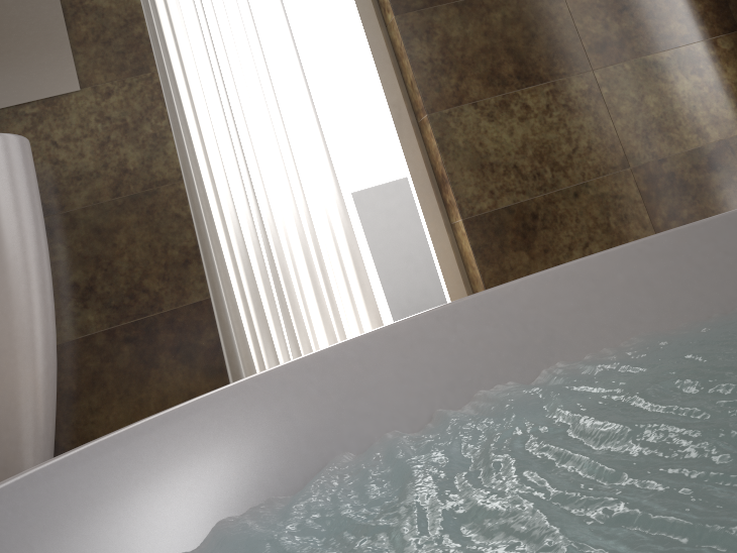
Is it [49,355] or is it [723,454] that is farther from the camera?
[49,355]

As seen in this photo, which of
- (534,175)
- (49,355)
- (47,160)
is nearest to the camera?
(49,355)

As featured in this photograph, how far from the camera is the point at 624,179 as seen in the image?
2993mm

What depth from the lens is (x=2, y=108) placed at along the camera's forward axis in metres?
2.57

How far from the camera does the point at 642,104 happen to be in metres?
3.03

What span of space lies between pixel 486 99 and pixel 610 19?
0.58 meters

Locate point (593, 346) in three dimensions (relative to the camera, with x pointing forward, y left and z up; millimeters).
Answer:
(1391, -337, -98)

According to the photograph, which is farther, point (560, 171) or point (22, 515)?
point (560, 171)

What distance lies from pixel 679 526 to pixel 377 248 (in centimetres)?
484

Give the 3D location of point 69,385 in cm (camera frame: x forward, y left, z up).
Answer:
(258, 83, -29)

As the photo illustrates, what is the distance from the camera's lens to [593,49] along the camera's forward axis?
3.00 metres

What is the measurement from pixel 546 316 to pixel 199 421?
572mm

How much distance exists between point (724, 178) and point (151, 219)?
6.36ft

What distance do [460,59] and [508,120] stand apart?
0.86ft

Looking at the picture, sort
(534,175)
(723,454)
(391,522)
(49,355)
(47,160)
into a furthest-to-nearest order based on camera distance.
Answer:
1. (534,175)
2. (47,160)
3. (49,355)
4. (391,522)
5. (723,454)

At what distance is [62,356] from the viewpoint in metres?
2.58

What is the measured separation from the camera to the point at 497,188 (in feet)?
9.49

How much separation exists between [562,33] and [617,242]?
0.73m

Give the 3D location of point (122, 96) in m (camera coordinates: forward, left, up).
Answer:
(2.65, 0.76, 0.54)

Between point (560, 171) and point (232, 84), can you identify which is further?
point (560, 171)

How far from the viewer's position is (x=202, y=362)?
267 centimetres

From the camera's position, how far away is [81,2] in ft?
8.64

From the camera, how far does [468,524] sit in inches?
31.2
